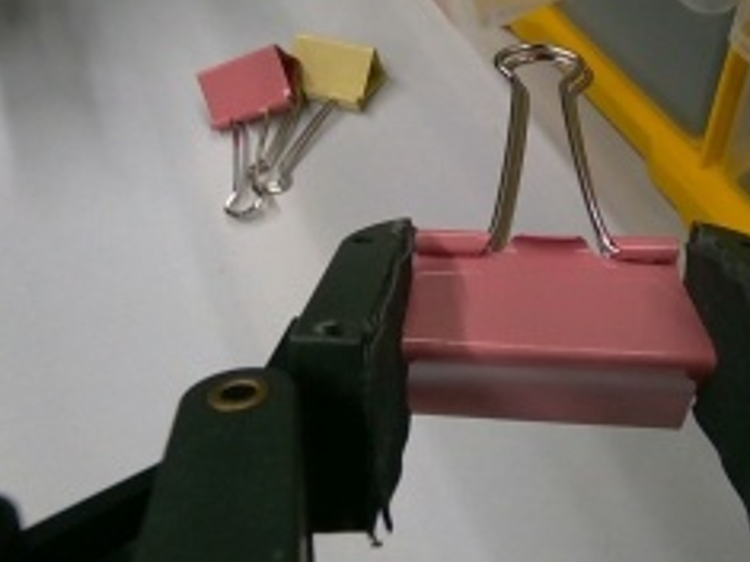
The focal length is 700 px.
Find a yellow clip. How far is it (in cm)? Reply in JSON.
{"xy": [343, 68], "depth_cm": 30.6}
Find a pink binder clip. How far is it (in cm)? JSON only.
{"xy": [553, 333], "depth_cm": 8.0}
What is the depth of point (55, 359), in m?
0.257
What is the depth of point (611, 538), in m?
0.204
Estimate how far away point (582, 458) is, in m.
0.218
